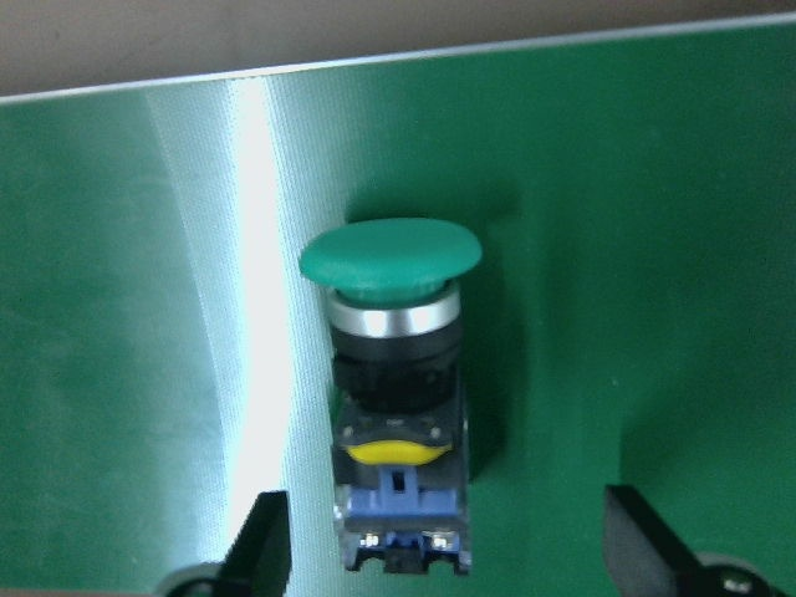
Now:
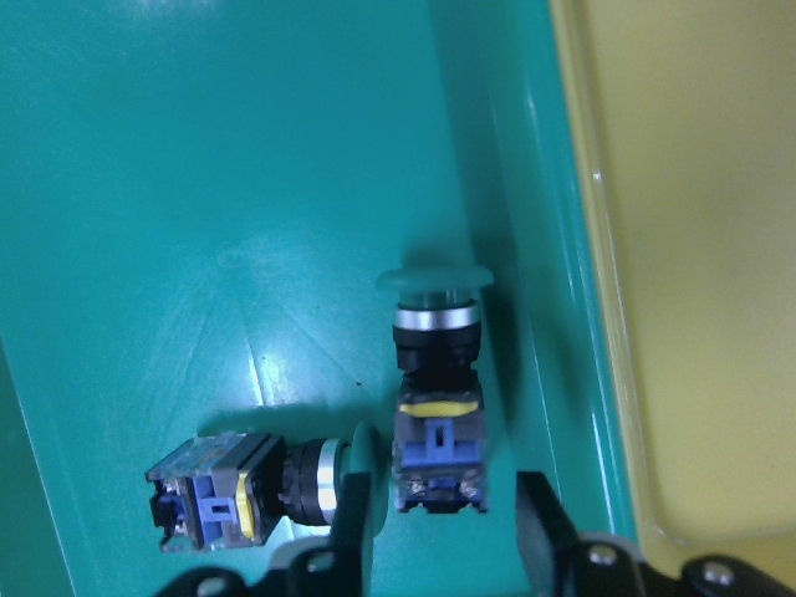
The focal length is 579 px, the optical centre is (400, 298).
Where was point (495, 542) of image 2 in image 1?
out of view
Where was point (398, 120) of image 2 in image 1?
out of view
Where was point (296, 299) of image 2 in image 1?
out of view
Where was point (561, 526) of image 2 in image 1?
on the gripper
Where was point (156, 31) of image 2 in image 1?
out of view
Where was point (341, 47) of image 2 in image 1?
out of view
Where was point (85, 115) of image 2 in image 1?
out of view
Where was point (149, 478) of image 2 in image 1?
out of view
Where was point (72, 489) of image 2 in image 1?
out of view
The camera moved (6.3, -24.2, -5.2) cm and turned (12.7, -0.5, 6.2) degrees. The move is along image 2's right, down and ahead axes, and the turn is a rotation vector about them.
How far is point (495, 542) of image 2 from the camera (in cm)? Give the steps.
Match in image 1: out of view, so can't triangulate
Estimated depth ~ 22.4 cm
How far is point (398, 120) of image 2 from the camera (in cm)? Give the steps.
Match in image 1: out of view, so can't triangulate
Estimated depth ~ 20.8 cm
